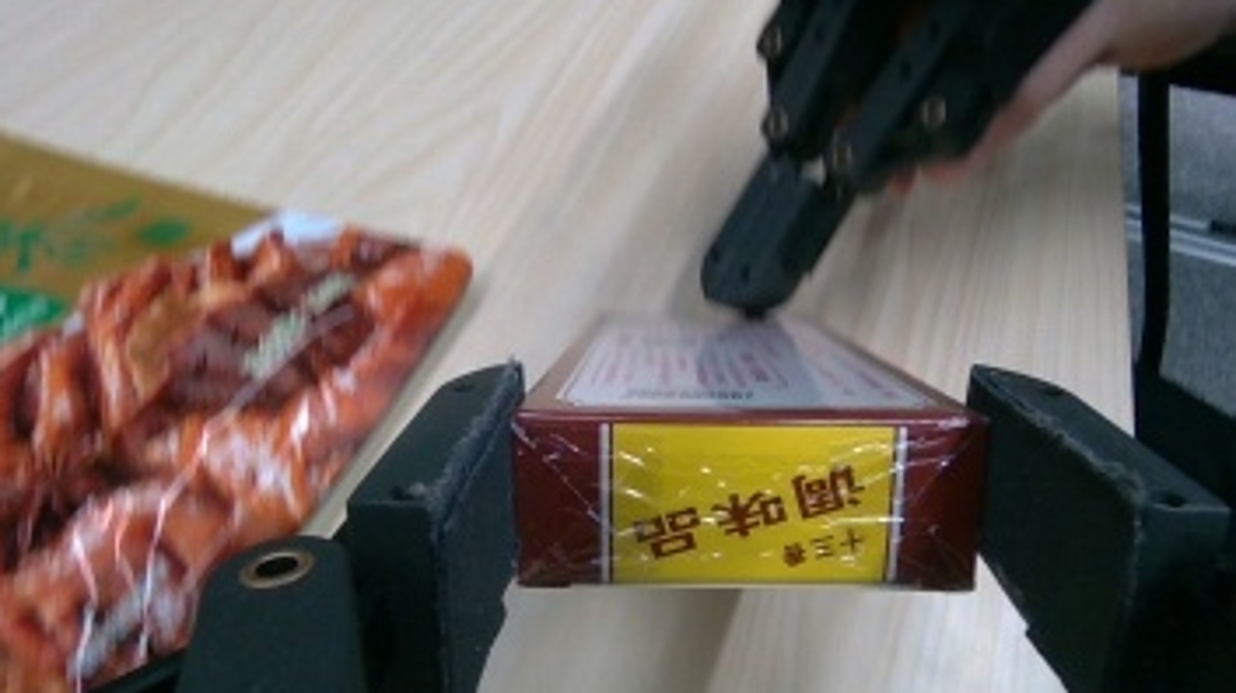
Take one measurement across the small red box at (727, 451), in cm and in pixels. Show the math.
Physical size ≈ 5.2 cm
Opposite edges: (519, 450), (978, 454)
Size in the image = sqrt((978 - 519)^2 + (454 - 450)^2) = 459 px
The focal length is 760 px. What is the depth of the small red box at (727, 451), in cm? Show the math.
Depth = focal length * physical size / size in the image = 760 * 5.2 / 459 = 8.6 cm
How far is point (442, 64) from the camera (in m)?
0.313
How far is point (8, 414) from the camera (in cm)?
18.9
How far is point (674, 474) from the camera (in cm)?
8.4
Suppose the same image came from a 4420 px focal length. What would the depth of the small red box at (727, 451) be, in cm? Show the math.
Depth = focal length * physical size / size in the image = 4420 * 5.2 / 459 = 50.1 cm
